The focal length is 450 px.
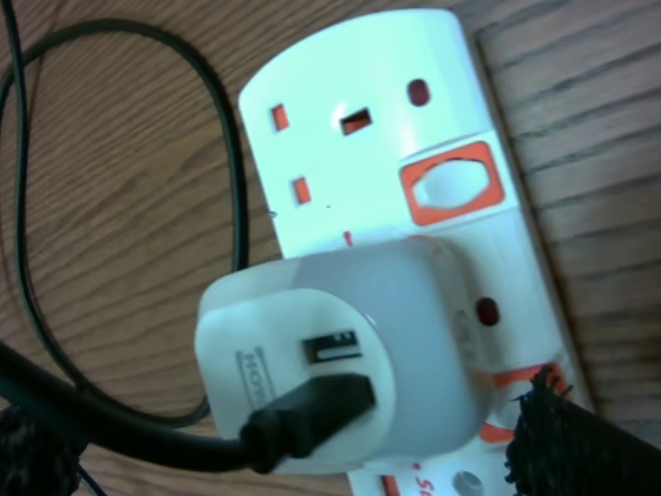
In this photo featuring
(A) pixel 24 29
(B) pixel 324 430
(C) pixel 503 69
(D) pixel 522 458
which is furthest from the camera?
(A) pixel 24 29

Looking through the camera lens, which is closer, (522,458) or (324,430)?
(324,430)

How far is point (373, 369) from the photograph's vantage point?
3.31 inches

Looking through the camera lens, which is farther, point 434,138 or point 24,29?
point 24,29

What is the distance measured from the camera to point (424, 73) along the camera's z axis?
0.356ft

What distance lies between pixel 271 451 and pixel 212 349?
4.3 cm

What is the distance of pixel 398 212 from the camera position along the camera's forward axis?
4.44 inches

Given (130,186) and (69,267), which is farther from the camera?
(69,267)

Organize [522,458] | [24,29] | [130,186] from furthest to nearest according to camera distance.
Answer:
[24,29] → [130,186] → [522,458]

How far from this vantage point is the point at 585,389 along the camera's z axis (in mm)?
116

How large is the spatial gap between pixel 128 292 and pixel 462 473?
168 millimetres

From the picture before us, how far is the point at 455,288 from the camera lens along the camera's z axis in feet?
0.303

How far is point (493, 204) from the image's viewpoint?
108mm

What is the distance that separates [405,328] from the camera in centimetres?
8.3

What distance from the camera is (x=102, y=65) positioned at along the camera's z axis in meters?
0.203

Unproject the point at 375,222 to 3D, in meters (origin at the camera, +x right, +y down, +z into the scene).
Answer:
(0.011, -0.007, 0.116)

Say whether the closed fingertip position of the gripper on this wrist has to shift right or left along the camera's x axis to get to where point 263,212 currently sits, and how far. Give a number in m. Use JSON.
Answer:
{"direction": "left", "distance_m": 0.020}

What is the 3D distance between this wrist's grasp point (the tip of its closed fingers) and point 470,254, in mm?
52

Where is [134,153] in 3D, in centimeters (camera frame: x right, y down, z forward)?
(-9.0, -4.3, 19.9)

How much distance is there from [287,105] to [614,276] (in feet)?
0.316

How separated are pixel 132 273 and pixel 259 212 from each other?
8.4cm

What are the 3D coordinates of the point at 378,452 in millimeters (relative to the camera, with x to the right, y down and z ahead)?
(9, 40, 87)

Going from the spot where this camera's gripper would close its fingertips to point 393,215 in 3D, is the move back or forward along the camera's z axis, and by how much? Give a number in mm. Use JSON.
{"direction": "forward", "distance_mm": 19}

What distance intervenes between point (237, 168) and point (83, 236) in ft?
0.371

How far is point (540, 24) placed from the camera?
0.380 feet

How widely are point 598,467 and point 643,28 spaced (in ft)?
0.317

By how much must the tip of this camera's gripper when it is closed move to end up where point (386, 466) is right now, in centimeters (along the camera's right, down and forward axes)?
(2.1, 2.5, 2.8)
